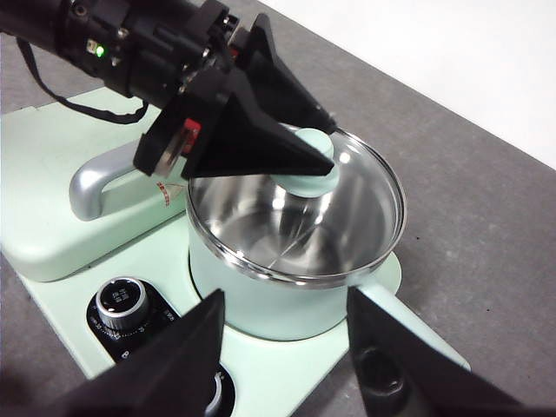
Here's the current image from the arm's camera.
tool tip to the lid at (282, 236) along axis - 7.4in
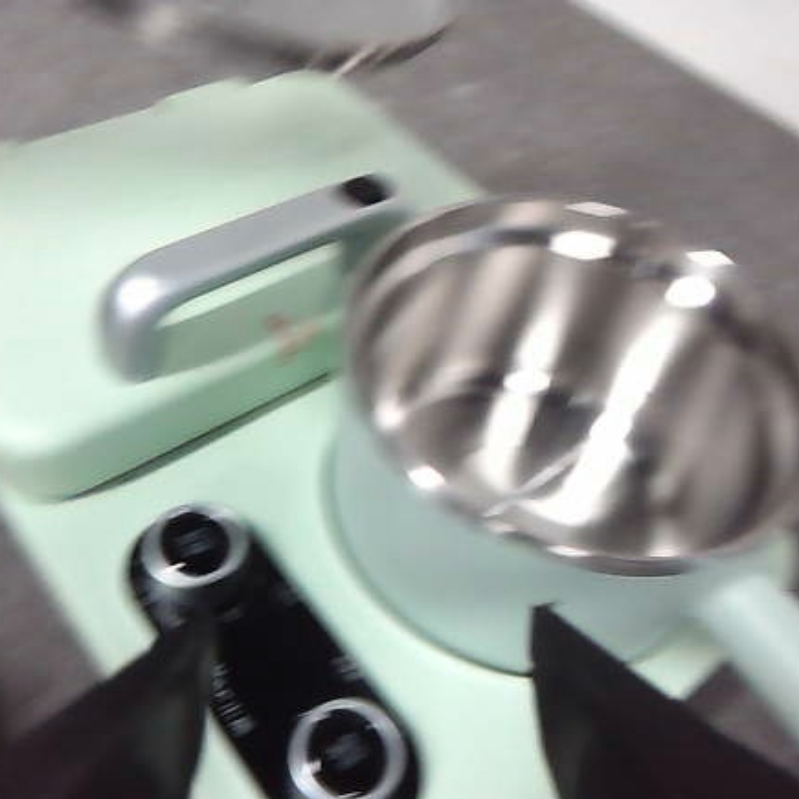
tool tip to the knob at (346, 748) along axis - 3.7in
